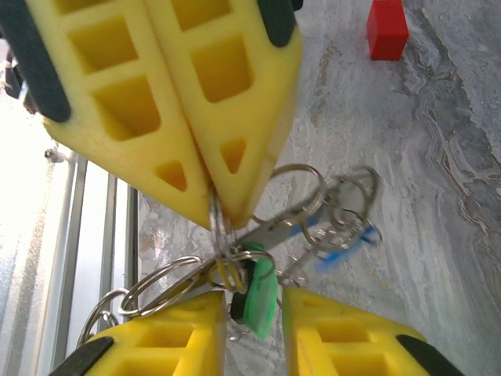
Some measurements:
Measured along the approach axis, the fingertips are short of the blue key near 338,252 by 11 cm.
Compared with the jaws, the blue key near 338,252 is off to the right.
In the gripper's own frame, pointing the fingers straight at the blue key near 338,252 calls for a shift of 6 cm to the right and 7 cm down.
